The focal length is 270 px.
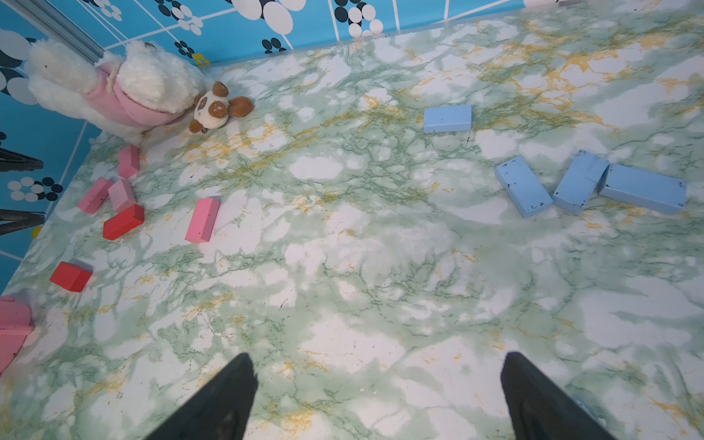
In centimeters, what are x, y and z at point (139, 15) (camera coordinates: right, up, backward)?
(-42.8, 38.6, -57.5)

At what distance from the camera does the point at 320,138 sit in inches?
16.25

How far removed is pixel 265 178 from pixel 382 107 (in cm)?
20.1

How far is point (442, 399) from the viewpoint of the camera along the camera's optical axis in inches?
9.51

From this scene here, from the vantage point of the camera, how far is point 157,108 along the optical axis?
0.481 meters

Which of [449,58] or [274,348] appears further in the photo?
[449,58]

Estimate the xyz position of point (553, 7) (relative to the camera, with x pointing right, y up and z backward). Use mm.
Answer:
(302, 297, -378)

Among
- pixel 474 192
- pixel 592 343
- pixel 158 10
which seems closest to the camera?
pixel 592 343

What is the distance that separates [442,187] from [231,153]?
1.137ft

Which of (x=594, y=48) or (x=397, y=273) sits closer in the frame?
(x=397, y=273)

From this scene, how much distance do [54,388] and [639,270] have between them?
67.5 centimetres

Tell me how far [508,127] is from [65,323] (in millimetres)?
654

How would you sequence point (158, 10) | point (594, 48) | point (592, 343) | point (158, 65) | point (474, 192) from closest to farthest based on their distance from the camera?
point (592, 343)
point (474, 192)
point (594, 48)
point (158, 65)
point (158, 10)

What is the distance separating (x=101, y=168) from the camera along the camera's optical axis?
566 mm

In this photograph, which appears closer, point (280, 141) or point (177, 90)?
point (280, 141)

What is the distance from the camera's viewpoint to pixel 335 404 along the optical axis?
26.9cm

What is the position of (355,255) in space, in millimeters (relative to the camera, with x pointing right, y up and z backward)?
(6, -39, -321)

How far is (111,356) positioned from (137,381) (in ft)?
0.197

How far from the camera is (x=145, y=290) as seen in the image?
0.402 metres

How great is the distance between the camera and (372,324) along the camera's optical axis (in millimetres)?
285

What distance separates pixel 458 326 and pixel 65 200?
0.721m

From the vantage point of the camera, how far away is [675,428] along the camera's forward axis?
188 mm

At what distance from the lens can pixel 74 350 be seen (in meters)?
0.398
